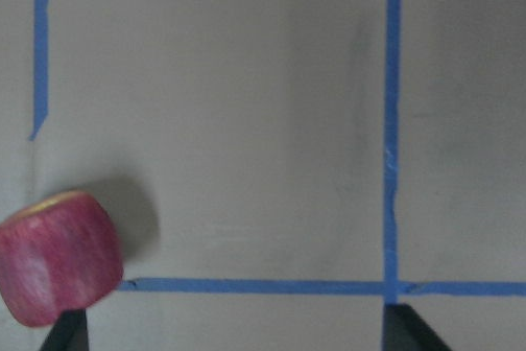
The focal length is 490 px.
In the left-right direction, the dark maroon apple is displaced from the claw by 9.3 cm left.
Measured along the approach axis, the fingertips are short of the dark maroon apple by 11.7 cm.
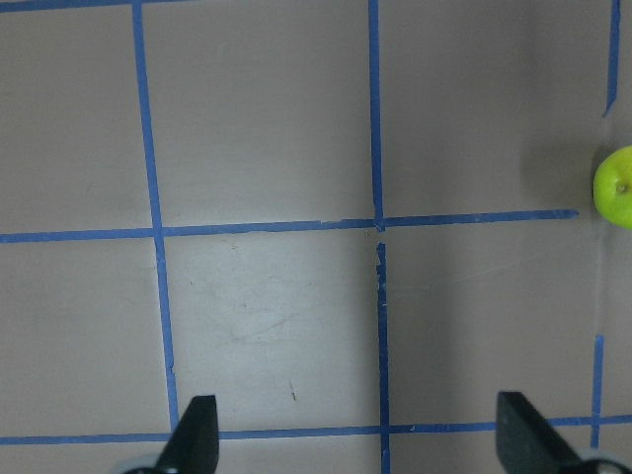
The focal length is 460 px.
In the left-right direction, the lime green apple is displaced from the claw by 27.3 cm right.
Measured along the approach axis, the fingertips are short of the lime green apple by 29.8 cm.
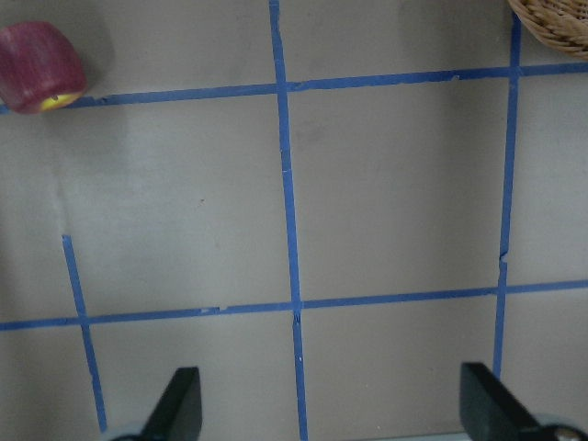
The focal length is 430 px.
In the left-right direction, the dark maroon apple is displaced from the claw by 22.9 cm left.
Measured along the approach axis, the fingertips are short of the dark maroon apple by 22.0 cm.
